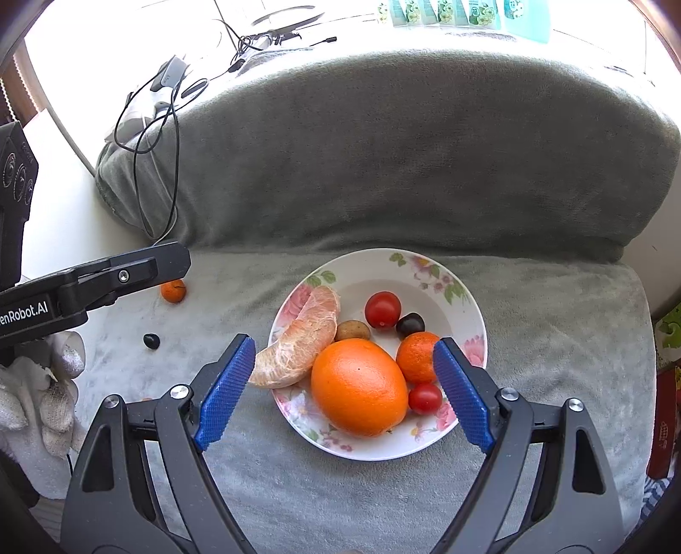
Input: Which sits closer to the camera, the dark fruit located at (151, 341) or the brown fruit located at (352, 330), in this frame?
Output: the brown fruit
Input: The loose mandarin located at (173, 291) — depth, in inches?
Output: 11.8 inches
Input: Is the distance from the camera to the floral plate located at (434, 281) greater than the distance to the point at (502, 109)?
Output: yes
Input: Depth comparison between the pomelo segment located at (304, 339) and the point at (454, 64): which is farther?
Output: the pomelo segment located at (304, 339)
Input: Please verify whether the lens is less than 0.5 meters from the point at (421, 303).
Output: yes
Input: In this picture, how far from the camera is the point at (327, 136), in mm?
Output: 200 millimeters
